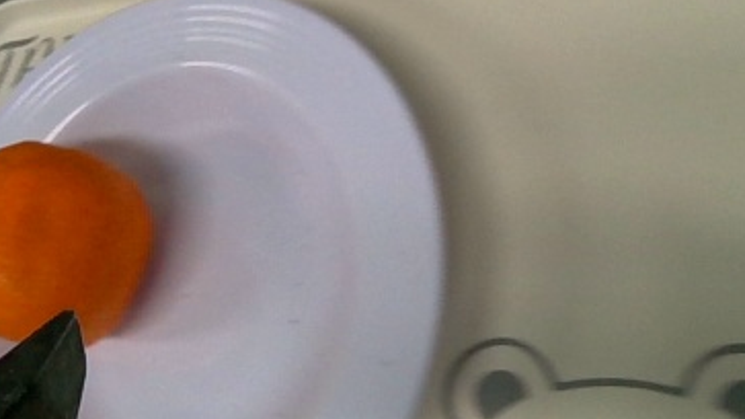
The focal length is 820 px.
Relative to my fingers, the orange at (40, 231) is on my left.
The end effector reaches the plate at (249, 405) with its fingertips after moving 38 millimetres left, 147 millimetres down and 123 millimetres forward.
Projected onto the approach axis, the distance from the fingertips to the tray at (629, 62) comes to 170 millimetres.
The side-to-side move that centers the gripper on the tray at (629, 62) is 87 millimetres right.
